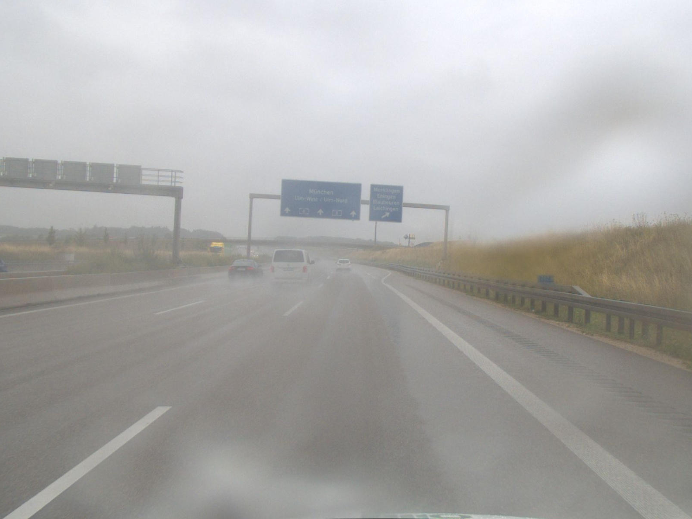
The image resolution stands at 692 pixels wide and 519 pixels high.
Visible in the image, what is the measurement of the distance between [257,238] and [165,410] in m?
73.2

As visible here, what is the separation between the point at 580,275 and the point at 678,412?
2365cm

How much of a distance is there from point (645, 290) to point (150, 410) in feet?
59.7

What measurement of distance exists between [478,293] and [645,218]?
8.83 m

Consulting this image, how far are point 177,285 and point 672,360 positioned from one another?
7307cm

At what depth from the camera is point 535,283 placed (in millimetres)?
24819

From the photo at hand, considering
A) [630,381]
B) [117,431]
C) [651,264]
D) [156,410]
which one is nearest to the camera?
[117,431]

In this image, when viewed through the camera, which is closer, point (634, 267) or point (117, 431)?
point (117, 431)

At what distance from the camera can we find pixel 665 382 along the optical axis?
8.74 meters

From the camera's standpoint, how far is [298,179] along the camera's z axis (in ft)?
262

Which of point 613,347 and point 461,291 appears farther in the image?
point 461,291

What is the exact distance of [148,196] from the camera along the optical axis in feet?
148

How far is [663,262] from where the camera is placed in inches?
904

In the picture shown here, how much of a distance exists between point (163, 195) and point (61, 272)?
53.2ft

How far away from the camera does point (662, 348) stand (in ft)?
40.7

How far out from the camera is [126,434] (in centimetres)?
602

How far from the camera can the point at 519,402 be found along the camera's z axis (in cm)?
759

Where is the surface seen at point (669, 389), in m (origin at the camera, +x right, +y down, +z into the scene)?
(3.98, 1.52, 8.42)

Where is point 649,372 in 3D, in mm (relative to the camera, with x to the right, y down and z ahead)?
(4293, 1518, 9686)

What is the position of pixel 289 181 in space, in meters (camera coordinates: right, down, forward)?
(-6.38, -8.49, 79.82)

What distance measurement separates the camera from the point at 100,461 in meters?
5.36

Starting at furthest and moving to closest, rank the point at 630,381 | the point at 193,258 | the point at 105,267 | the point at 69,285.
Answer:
the point at 193,258 > the point at 105,267 > the point at 69,285 > the point at 630,381

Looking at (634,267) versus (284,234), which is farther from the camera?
(284,234)
